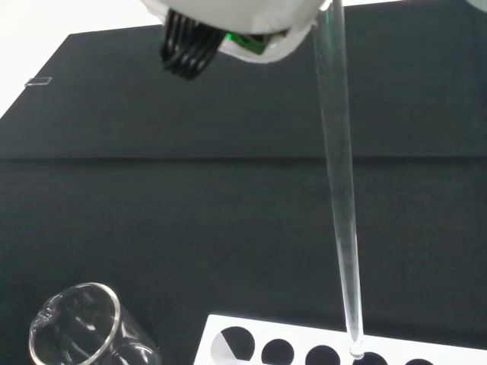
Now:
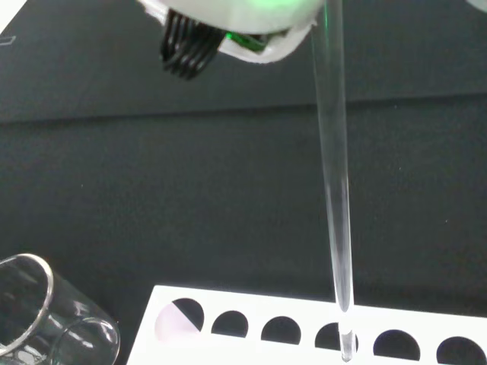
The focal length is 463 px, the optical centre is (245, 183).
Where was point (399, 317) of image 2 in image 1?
[423, 350]
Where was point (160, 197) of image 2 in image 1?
[194, 234]
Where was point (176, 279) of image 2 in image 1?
[211, 310]
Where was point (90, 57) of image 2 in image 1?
[126, 101]
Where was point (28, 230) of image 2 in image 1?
[71, 260]
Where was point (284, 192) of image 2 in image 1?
[308, 235]
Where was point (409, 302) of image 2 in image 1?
[423, 339]
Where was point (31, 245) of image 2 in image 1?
[74, 273]
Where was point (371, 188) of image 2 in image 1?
[387, 235]
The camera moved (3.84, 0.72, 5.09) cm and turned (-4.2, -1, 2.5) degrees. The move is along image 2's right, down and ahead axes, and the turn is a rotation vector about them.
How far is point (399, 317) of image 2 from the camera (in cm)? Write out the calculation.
In image 1: (423, 350)
Lens distortion: small
With the camera's turn undone = (423, 350) rotated by (4.2, 1, -2.5) degrees = (434, 306)
Disparity in x = 434 − 399 = 35 px
Pixels from centre = 434 − 245 = 189 px
Depth = (focal length × move right − pixels from centre × move ahead) / disparity = (463 × 3.84 − 189 × 5.09) / 35 = (1777.92 − 962.01) / 35 = 815.91 / 35 = 23.3 cm
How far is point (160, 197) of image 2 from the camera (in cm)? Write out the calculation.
In image 1: (194, 234)
Lens distortion: small
With the camera's turn undone = (194, 234) rotated by (4.2, 1, -2.5) degrees = (204, 202)
Disparity in x = 204 − 160 = 44 px
Pixels from centre = 204 − 245 = -41 px
Depth = (focal length × move right − pixels from centre × move ahead) / disparity = (463 × 3.84 − (-41) × 5.09) / 44 = (1777.92 − (-208.69)) / 44 = 1986.61 / 44 = 45.2 cm
